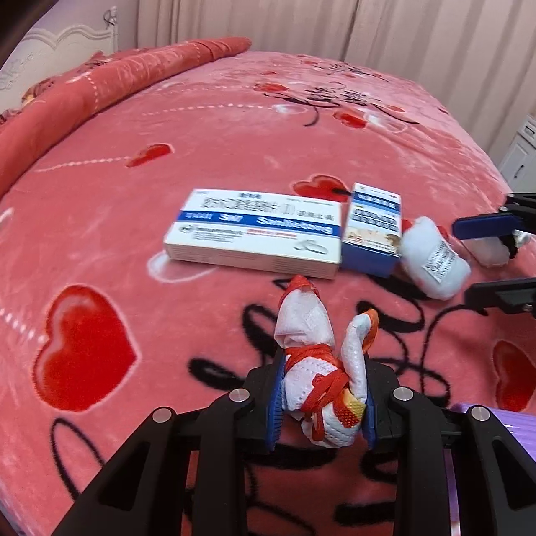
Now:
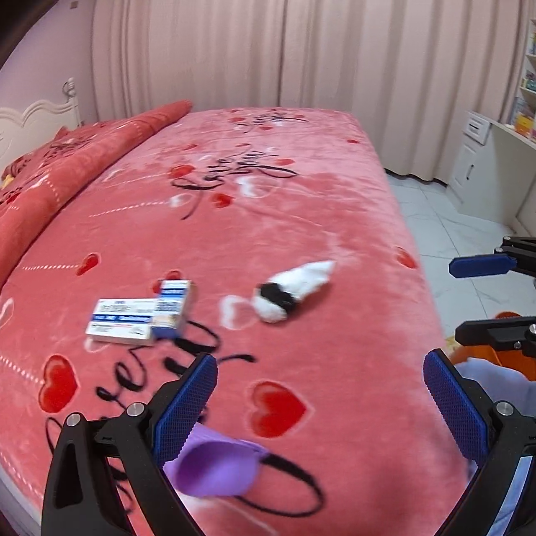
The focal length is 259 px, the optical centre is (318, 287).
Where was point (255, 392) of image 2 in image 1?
[495, 355]
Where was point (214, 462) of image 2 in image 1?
hidden
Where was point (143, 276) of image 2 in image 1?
[271, 174]
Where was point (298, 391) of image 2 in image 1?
[529, 353]
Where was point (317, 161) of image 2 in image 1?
[425, 117]
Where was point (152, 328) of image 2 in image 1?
[344, 248]
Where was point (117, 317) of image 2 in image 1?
[249, 218]
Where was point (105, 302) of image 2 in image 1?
[211, 193]
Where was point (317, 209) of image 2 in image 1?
[458, 163]
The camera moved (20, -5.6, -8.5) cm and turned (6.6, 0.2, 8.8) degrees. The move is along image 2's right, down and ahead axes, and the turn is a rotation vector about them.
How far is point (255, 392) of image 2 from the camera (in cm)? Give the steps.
Match in image 1: (495, 355)
Lens distortion: too large to triangulate
Depth ≈ 23.1 cm
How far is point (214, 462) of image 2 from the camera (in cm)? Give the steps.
Match in image 1: hidden, so can't triangulate
Depth ≈ 16.5 cm
